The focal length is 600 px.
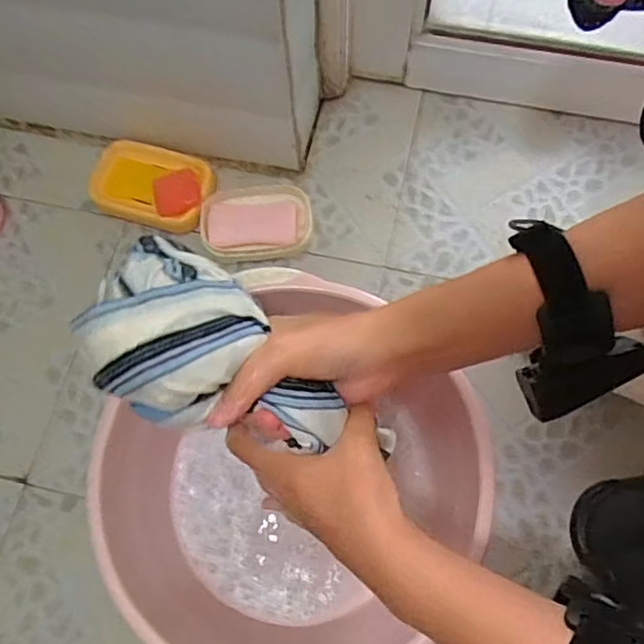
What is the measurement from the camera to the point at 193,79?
1.886 feet

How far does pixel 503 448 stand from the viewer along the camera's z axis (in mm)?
572

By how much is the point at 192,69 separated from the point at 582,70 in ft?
1.329

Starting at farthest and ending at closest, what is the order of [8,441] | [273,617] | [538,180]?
[538,180]
[8,441]
[273,617]

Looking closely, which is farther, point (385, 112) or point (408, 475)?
point (385, 112)

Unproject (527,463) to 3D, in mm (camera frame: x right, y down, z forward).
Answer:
(196, 135, 568)

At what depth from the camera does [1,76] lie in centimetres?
63.5

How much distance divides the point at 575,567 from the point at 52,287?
59.5cm

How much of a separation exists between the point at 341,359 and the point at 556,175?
1.507ft

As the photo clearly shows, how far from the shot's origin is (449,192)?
2.187ft

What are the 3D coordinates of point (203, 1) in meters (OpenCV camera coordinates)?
(-0.097, -0.261, 0.486)

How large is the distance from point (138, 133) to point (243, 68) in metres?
0.192

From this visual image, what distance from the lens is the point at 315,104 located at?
0.686m

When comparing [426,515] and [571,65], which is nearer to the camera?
[426,515]

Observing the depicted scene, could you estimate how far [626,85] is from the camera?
0.640m

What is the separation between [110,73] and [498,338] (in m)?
0.482

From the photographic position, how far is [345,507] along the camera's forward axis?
32.9cm

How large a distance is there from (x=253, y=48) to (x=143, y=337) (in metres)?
0.325

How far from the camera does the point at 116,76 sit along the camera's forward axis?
0.598m

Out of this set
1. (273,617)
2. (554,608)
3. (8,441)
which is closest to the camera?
(554,608)

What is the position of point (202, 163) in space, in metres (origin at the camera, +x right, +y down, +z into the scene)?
(-0.133, -0.177, 0.665)

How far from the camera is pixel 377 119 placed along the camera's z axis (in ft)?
2.292

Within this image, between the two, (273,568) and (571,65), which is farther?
(571,65)
